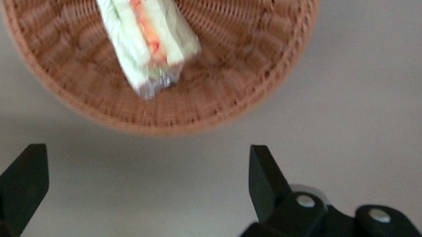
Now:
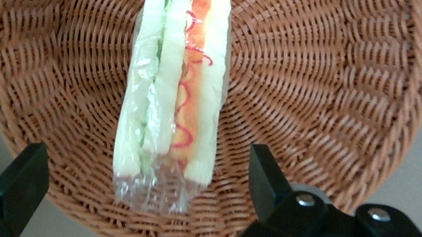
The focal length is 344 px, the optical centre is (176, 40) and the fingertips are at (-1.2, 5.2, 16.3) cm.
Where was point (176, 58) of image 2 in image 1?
[128, 11]
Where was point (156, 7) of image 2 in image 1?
out of view
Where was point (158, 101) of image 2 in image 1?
[132, 39]
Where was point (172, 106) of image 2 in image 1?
[140, 36]
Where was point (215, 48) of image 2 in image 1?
out of view
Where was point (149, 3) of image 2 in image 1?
out of view
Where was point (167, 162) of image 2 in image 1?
[155, 63]
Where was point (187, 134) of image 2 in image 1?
[155, 43]
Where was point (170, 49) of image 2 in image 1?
[122, 9]
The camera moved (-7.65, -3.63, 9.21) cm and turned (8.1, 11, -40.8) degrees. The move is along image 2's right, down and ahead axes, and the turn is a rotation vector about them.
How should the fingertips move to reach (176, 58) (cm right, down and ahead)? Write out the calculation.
Match in image 1: (128, 11)
Lens distortion: small
Without the rotation = (128, 11) rotated by (-8.1, -11, 40.8) degrees = (80, 7)
Parallax in x = 80 - 176 = -96 px
Pixels from centre = 80 - 176 = -96 px
Depth = (focal length × move right - pixels from centre × move ahead) / parallax = (344 × (-7.65) - (-96) × 9.21) / (-96) = (-2631.6 - (-884.16)) / (-96) = -1747.44 / (-96) = 18.2 cm
Right of the camera = (x - centre x) × depth / focal length = (176 - 176) × 18.2 / 344 = 0.0 cm
Down from the camera = (y - centre y) × depth / focal length = (58 - 40) × 18.2 / 344 = 1.0 cm
Offset = (right, down, depth) - fingertips = (0.0, 1.0, 18.2) - (-1.2, 5.2, 16.3) = (1.2, -4.2, 1.9) cm
Would the fingertips close on that exact spot? no
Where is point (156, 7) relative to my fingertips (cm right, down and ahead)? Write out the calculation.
Match in image 1: out of view, so can't triangulate
Depth by eye ≈ 19.9 cm
Right of the camera = (x - centre x) × depth / focal length = (156 - 176) × 19.9 / 344 = -1.2 cm
Down from the camera = (y - centre y) × depth / focal length = (7 - 40) × 19.9 / 344 = -1.9 cm
Offset = (right, down, depth) - fingertips = (-1.2, -1.9, 19.9) - (-1.2, 5.2, 16.3) = (0.0, -7.1, 3.6) cm
Would the fingertips close on that exact spot? no
